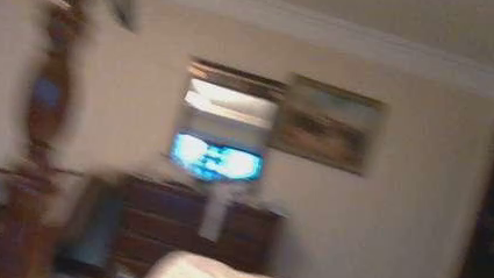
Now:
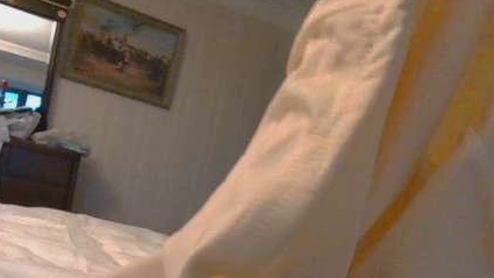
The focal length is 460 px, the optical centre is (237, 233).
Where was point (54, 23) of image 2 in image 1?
[272, 104]
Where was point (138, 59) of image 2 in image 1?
[339, 132]
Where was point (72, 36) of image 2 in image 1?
[284, 113]
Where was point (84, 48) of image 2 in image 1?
[293, 123]
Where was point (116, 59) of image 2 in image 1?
[320, 132]
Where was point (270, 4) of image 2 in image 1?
[475, 73]
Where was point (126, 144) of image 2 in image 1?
[321, 208]
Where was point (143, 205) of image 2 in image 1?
[332, 264]
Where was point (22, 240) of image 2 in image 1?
out of view
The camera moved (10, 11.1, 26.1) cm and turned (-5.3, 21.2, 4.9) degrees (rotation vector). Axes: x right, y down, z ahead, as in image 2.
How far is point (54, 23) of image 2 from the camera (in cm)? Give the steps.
Same point in image 1: (272, 104)
Lens distortion: small
Without the rotation = (272, 104) rotated by (5.3, -21.2, -4.9) degrees = (82, 54)
Parallax in y = 54 - 23 = 31 px
Pixels from centre = 54 - 233 = -179 px
Depth = (focal length * move down - pixels from centre * move ahead) / parallax = (460 * 11.1 - (-179) * 26.1) / 31 = (5106 - (-4671.9)) / 31 = 9777.9 / 31 = 315.4 cm
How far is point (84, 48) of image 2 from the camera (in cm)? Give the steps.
Same point in image 1: (293, 123)
Lens distortion: small
Without the rotation = (293, 123) rotated by (5.3, -21.2, -4.9) degrees = (107, 76)
Parallax in y = 76 - 48 = 28 px
Pixels from centre = 76 - 233 = -157 px
Depth = (focal length * move down - pixels from centre * move ahead) / parallax = (460 * 11.1 - (-157) * 26.1) / 28 = (5106 - (-4097.7)) / 28 = 9203.7 / 28 = 328.7 cm
